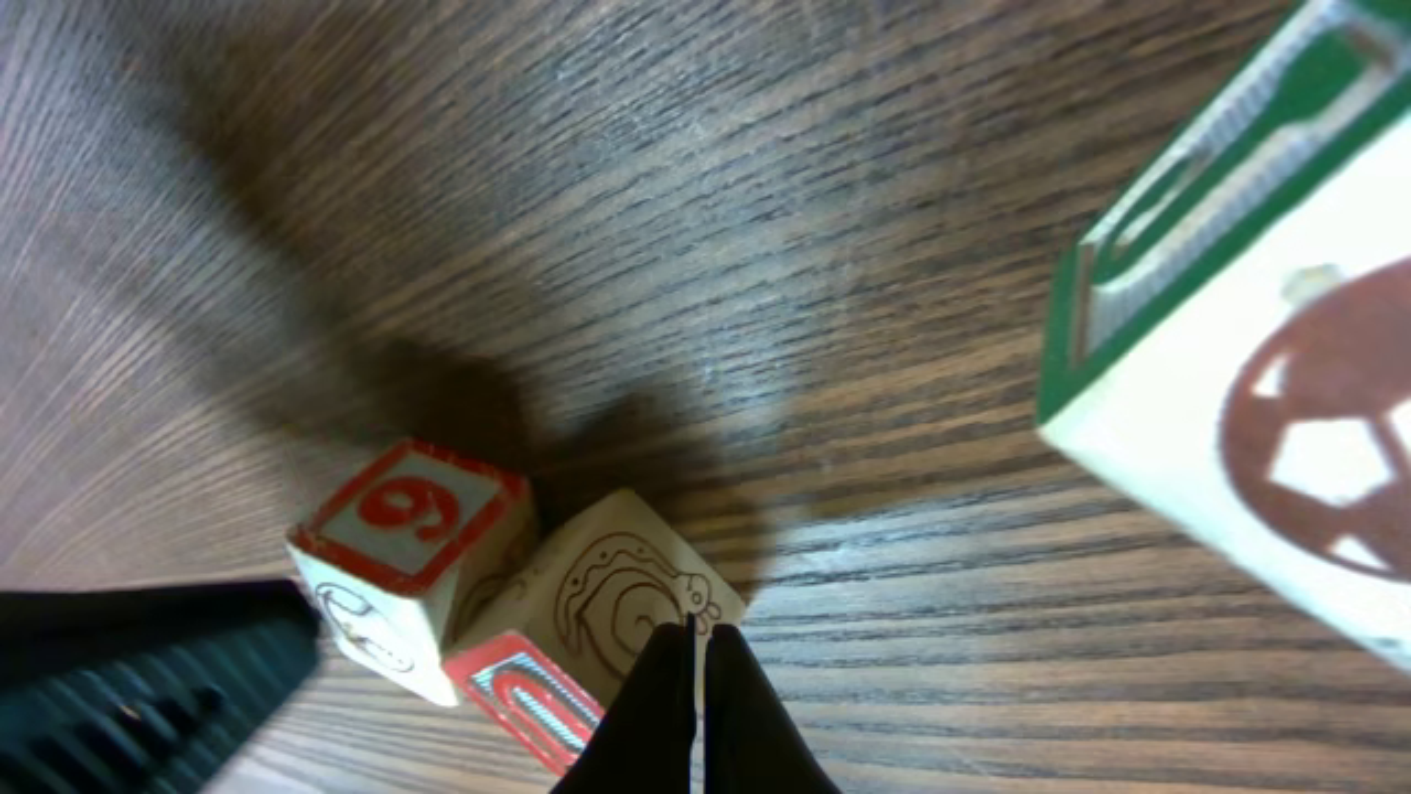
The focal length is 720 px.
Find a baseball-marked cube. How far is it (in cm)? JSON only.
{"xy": [614, 581], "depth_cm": 10.5}
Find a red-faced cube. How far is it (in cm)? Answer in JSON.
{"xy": [413, 543], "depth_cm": 11.3}
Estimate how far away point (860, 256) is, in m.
0.075
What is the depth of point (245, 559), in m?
0.209
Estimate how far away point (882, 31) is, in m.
0.063
